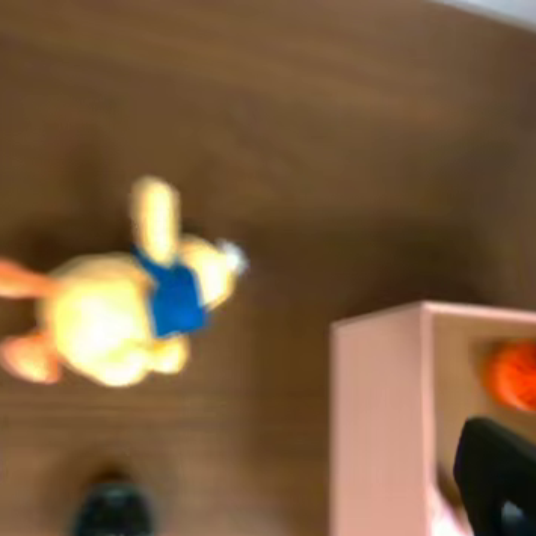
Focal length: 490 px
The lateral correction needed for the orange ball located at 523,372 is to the right.
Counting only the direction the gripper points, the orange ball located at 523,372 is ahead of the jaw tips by 23.4 cm.
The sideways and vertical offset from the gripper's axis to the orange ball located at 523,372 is 22.7 cm right and 16.2 cm down.
